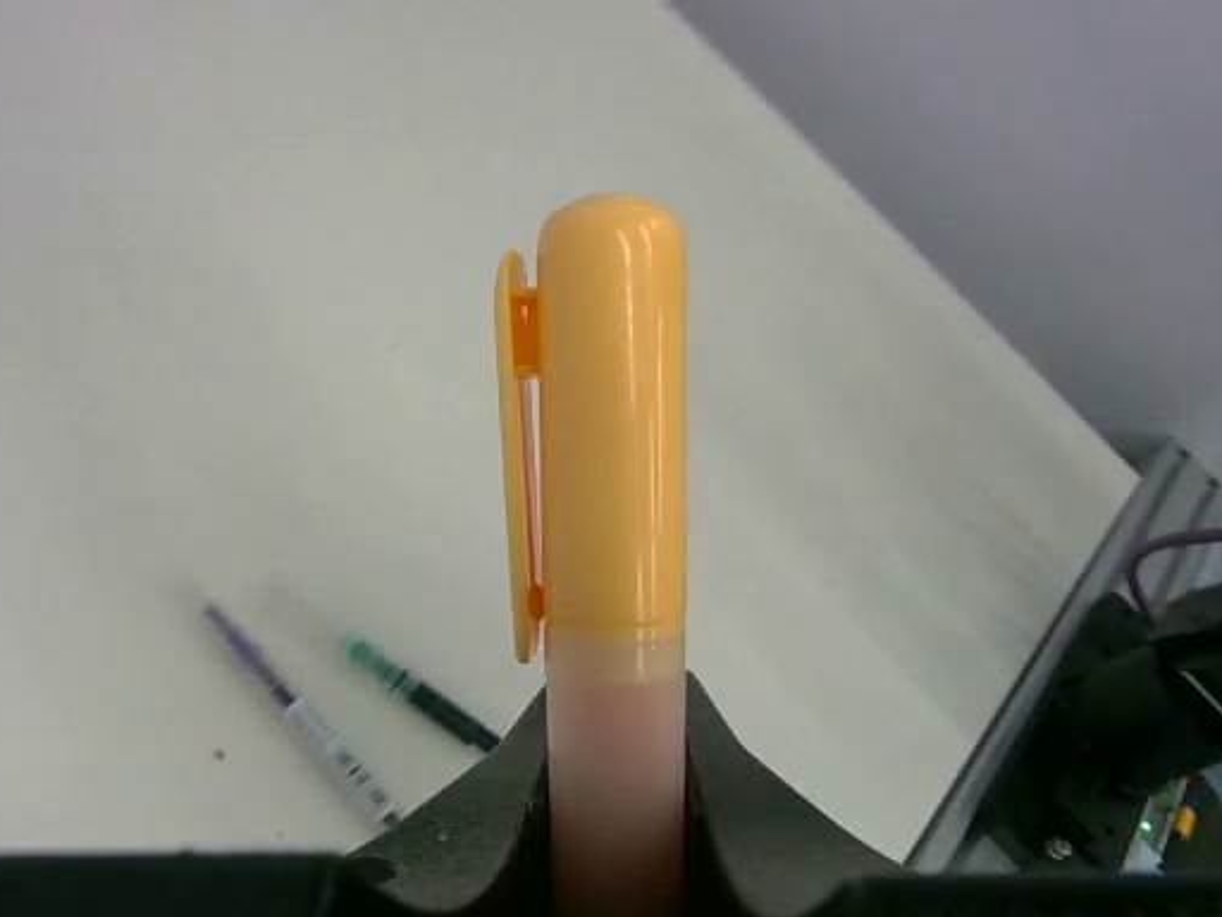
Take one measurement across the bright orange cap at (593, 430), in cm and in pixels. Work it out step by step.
Physical size: about 4.0 cm
Edges: (587, 199), (600, 636)
Apparent size = sqrt((600 - 587)^2 + (636 - 199)^2) = 437 px
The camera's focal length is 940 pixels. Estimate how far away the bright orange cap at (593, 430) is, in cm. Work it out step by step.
Depth = focal length * physical size / apparent size = 940 * 4.0 / 437 = 8.6 cm
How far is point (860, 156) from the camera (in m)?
0.70
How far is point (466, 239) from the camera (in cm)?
45.8
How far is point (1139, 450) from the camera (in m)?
0.69
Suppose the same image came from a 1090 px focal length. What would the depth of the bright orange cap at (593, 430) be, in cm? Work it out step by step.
Depth = focal length * physical size / apparent size = 1090 * 4.0 / 437 = 10.0 cm
